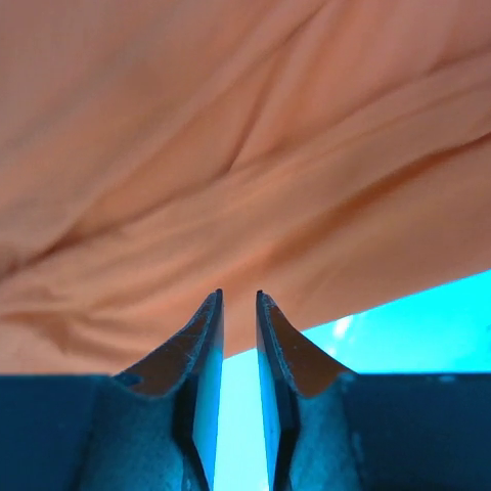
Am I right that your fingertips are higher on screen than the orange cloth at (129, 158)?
No.

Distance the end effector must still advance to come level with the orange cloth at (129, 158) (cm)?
For the fingertips to be even with the orange cloth at (129, 158), the arm must advance 8.0 centimeters.

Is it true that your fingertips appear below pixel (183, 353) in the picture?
No.

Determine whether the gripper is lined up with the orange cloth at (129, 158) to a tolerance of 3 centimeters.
No

